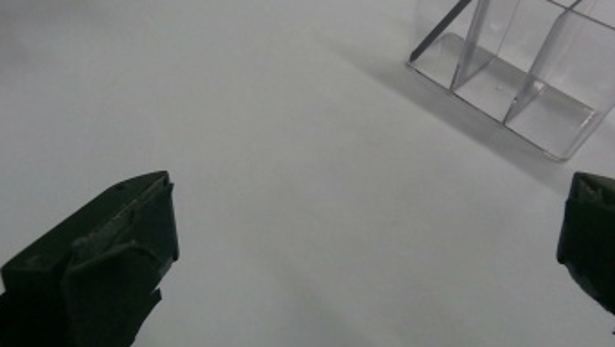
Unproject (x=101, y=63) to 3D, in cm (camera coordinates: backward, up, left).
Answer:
(-29.9, 8.2, 15.4)

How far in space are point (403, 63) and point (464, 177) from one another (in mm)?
104

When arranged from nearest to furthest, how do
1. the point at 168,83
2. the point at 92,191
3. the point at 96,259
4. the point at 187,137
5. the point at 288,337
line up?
the point at 96,259
the point at 288,337
the point at 92,191
the point at 187,137
the point at 168,83

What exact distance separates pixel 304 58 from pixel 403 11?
10.1 cm

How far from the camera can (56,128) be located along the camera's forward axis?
26.4 cm

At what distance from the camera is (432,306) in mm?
187

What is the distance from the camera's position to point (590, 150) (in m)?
0.234

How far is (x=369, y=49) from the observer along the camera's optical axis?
0.296 meters

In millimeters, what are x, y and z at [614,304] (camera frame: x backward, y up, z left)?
(-72, -25, -59)

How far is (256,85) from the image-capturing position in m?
0.279

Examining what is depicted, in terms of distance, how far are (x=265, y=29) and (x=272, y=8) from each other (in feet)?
0.100

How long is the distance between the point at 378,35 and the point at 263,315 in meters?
0.226

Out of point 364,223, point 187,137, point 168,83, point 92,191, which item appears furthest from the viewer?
point 168,83

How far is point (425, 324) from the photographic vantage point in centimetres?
18.3

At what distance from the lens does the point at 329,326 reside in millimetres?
185

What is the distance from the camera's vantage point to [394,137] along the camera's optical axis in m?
0.246

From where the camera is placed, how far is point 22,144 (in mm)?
257

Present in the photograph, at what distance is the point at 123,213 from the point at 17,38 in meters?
0.337

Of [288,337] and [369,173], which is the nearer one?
[288,337]

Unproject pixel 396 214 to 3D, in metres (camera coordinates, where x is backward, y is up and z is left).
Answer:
(-0.215, -0.023, -0.050)

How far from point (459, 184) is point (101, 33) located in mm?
298

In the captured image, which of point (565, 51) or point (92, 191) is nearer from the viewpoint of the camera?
point (565, 51)

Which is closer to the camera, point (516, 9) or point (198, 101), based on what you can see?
point (516, 9)
